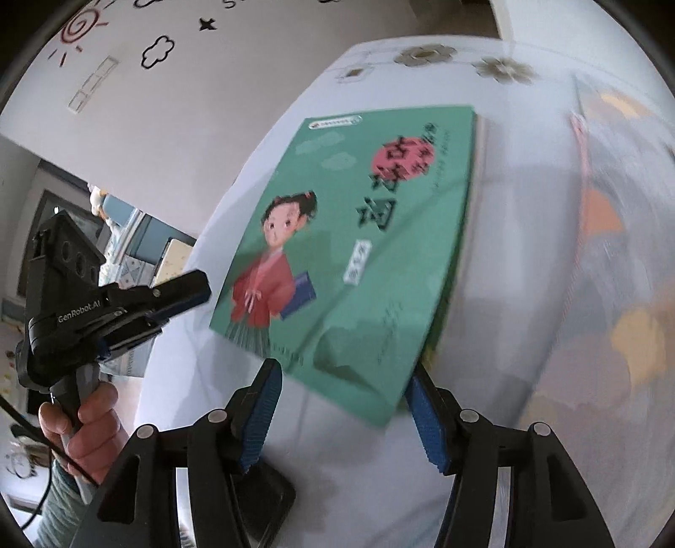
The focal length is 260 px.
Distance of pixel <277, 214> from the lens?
Roughly 18.7 centimeters.
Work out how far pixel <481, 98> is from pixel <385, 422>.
Roughly 26.4 centimeters.
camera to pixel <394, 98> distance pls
Roughly 20.1 centimeters.
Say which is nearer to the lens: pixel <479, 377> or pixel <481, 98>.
Pixel <479, 377>.
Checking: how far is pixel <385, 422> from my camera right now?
Roughly 11.0 centimeters.
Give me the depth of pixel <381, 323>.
Roughly 12.7 centimeters.
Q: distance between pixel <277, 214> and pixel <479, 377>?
Roughly 17.3 centimeters.
